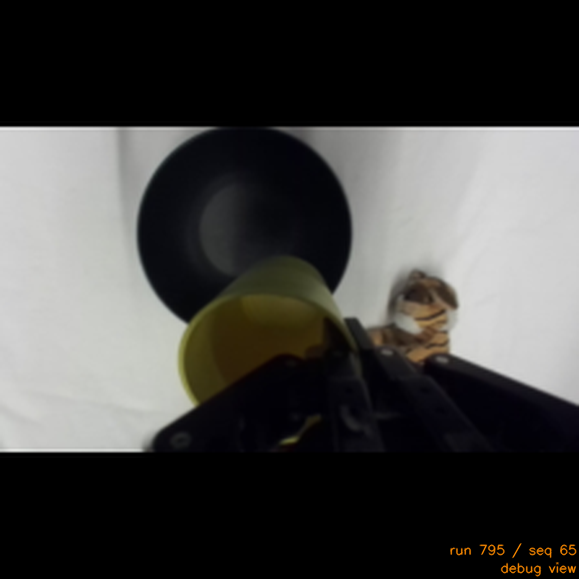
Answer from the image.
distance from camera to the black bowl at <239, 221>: 30.9 cm
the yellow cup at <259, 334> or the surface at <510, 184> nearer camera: the yellow cup at <259, 334>
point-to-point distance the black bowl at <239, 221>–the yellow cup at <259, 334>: 14.8 cm
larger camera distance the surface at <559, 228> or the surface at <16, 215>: the surface at <559, 228>
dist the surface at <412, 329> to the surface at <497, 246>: 14.7 cm
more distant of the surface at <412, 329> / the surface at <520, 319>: the surface at <520, 319>
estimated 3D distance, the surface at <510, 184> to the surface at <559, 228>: 8.6 cm
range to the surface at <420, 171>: 31.7 cm
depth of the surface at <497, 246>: 35.1 cm
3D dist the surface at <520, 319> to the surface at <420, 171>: 22.6 cm
